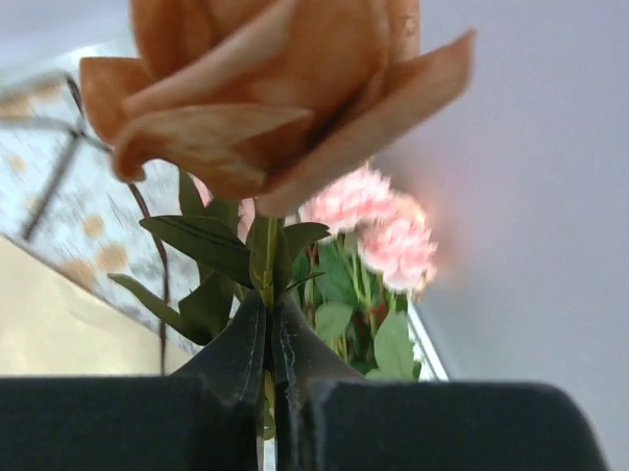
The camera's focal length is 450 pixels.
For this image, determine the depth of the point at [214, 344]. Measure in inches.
3.7 inches
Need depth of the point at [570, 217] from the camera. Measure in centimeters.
26.7 centimeters
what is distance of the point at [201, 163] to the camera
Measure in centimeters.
8.9 centimeters
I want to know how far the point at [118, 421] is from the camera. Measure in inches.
1.2 inches
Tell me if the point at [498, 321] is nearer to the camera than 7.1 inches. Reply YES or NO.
NO
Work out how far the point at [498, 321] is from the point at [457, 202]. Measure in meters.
0.100 meters
